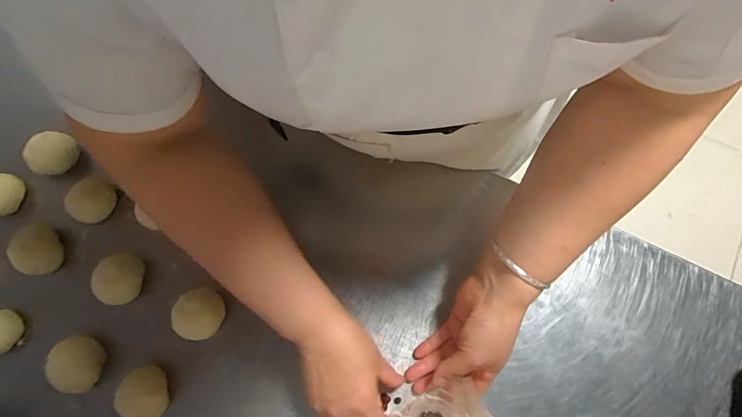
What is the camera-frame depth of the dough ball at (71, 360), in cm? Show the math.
Edges: (45, 362), (105, 362)
Real size across the line of sight ≈ 6.7 cm
Size in pixels = 105 - 45 = 60 px
Focal length ≈ 400 px
Depth = focal length * real size / size in pixels = 400 * 6.7 / 60 = 44.7 cm
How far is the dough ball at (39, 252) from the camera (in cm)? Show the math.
Edges: (6, 250), (65, 250)
Real size across the line of sight ≈ 7.2 cm
Size in pixels = 65 - 6 = 59 px
Depth = focal length * real size / size in pixels = 400 * 7.2 / 59 = 48.8 cm
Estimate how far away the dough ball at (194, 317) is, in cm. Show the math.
Edges: (170, 313), (226, 313)
Real size across the line of sight ≈ 6.3 cm
Size in pixels = 226 - 170 = 56 px
Depth = focal length * real size / size in pixels = 400 * 6.3 / 56 = 45.0 cm
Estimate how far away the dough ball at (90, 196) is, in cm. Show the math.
Edges: (64, 199), (118, 199)
Real size across the line of sight ≈ 6.7 cm
Size in pixels = 118 - 64 = 54 px
Depth = focal length * real size / size in pixels = 400 * 6.7 / 54 = 49.6 cm
